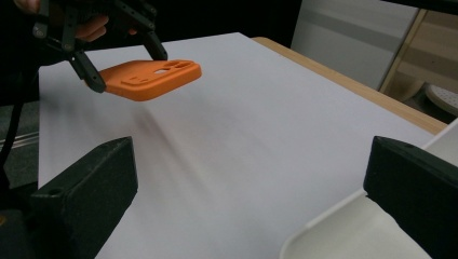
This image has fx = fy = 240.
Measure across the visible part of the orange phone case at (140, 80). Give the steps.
Actual size ≈ 9.2 cm
Edges: (105, 81), (195, 79)
Size in pixels = sqrt((195 - 105)^2 + (81 - 79)^2) = 90 px
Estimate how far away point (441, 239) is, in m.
0.064
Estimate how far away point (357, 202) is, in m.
0.151
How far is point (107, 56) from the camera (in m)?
0.506
